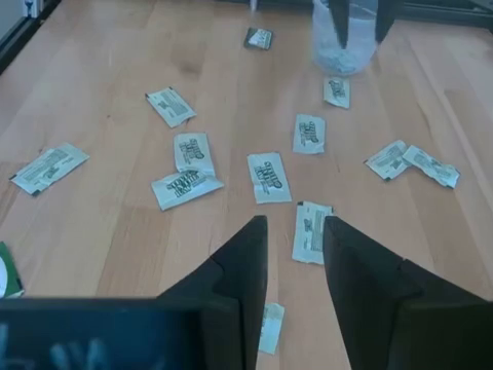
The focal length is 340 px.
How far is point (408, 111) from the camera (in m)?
0.422
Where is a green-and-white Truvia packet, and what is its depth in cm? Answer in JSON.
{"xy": [193, 158], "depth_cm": 33.8}
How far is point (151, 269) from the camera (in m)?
0.270
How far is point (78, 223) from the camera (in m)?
0.288
